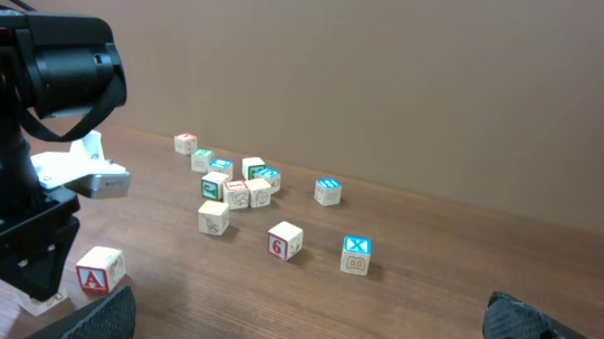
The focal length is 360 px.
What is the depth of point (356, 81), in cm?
58.9
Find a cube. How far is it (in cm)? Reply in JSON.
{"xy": [285, 233], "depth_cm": 41.3}
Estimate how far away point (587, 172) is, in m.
0.526
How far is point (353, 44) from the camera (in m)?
0.569
